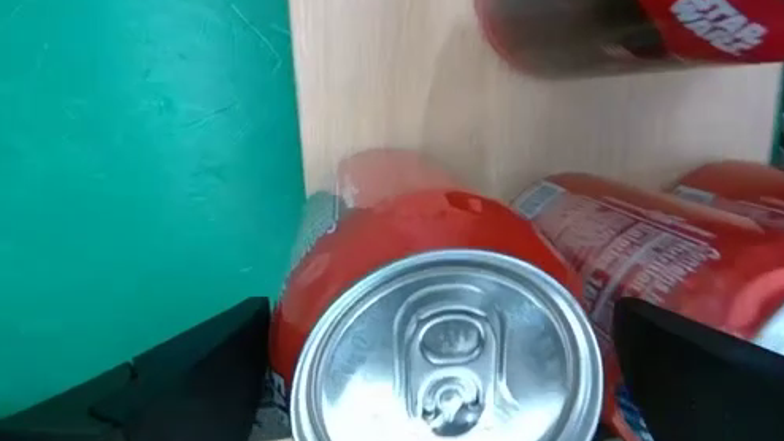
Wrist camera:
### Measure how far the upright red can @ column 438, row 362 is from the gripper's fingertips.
Around 0.026 m

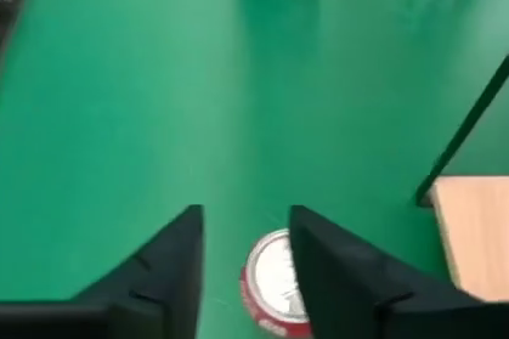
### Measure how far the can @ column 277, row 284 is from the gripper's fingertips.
Around 0.138 m

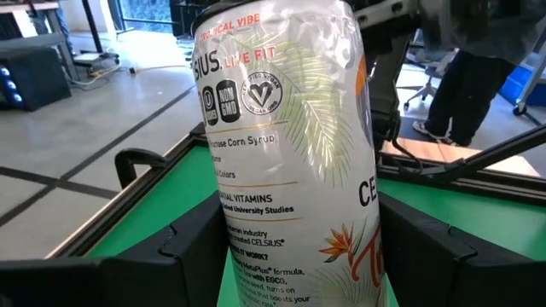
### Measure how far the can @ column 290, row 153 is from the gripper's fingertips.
Around 0.040 m

